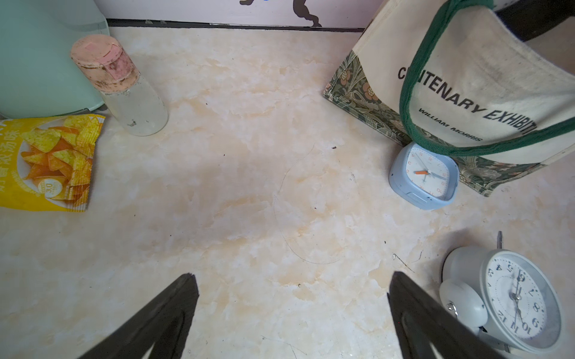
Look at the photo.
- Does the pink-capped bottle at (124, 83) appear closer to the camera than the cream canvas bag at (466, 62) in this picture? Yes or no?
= no
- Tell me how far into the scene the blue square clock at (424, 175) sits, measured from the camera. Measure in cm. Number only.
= 32.0
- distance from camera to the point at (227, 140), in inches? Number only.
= 12.6
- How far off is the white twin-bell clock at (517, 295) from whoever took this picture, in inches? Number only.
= 9.8
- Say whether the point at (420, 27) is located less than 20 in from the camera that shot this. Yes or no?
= yes
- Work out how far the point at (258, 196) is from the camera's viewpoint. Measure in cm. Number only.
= 29.2
